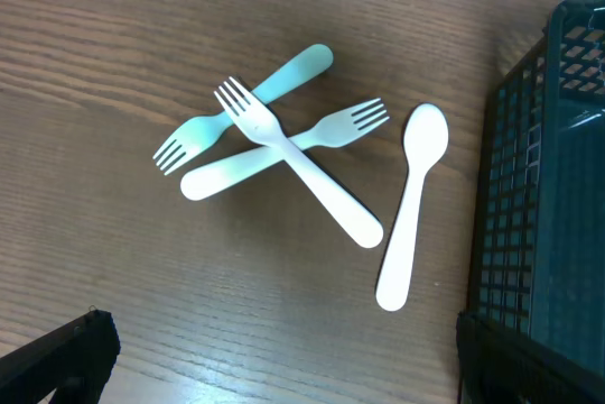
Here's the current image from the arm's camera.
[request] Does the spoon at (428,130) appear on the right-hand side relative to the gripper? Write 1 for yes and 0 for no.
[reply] 1
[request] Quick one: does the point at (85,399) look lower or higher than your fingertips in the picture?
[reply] lower
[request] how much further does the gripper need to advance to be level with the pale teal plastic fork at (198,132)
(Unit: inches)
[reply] about 7.5in
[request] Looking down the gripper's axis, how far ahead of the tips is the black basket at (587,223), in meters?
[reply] about 0.167m
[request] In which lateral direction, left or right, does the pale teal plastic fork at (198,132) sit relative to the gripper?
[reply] left
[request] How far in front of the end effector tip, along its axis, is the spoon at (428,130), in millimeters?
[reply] about 205mm
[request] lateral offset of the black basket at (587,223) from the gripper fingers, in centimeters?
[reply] right 23.1cm
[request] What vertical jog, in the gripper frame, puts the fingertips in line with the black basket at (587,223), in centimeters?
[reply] down 6.2cm
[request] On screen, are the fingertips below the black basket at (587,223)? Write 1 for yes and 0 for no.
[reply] 1
